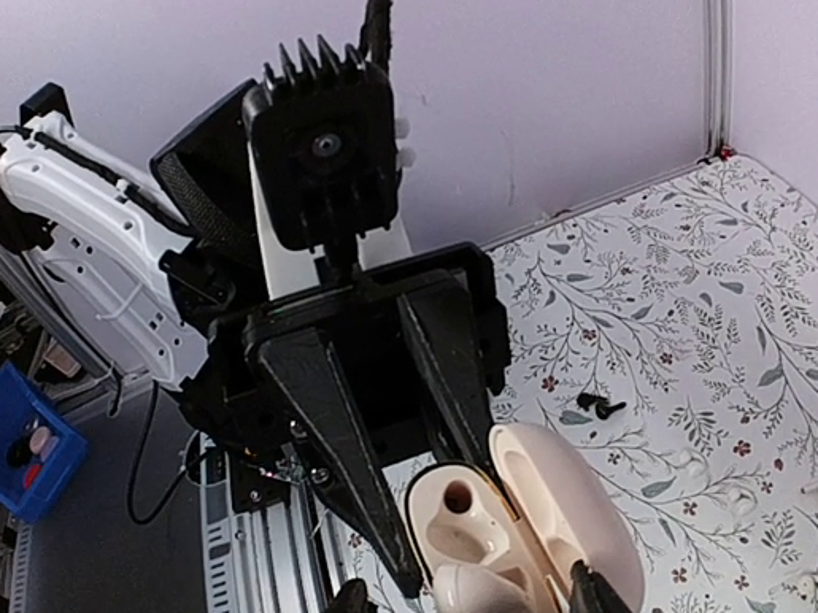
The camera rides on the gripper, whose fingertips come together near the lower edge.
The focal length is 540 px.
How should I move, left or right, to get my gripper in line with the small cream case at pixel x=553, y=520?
Right
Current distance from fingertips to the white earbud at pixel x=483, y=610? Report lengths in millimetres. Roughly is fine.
5 millimetres
